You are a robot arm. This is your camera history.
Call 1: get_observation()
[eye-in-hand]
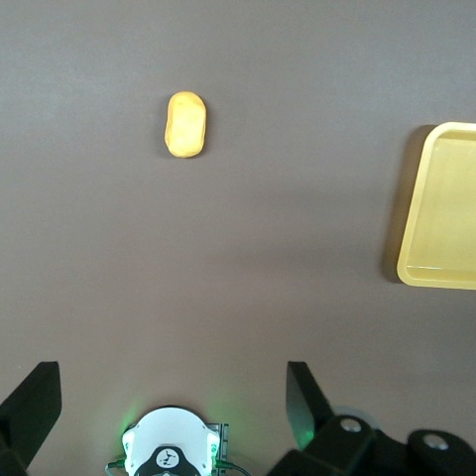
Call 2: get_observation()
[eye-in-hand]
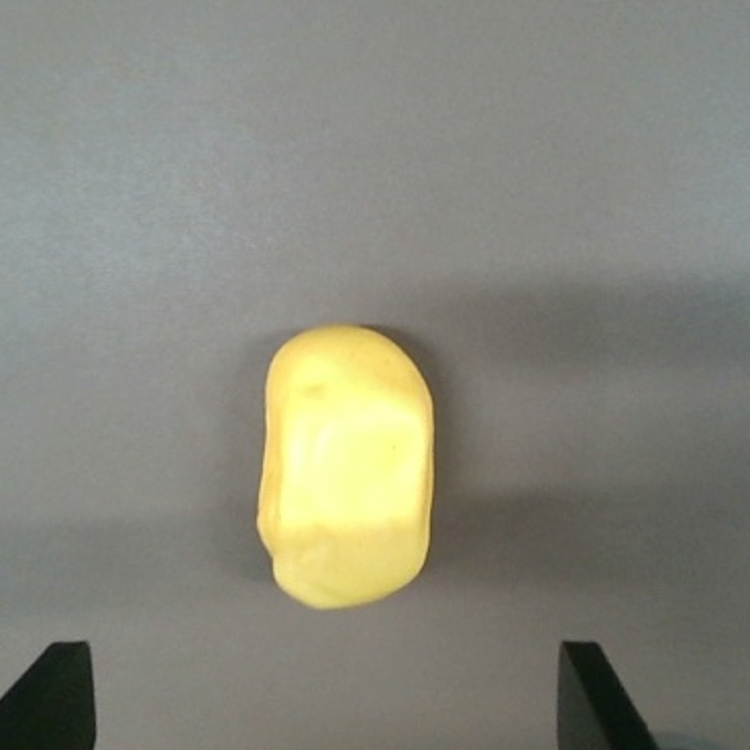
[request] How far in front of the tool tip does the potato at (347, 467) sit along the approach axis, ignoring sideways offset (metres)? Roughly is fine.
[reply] ~0.07 metres.
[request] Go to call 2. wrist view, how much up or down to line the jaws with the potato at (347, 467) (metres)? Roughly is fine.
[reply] 0.04 metres up.
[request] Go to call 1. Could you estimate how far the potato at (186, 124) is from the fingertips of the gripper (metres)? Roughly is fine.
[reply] ~0.44 metres.
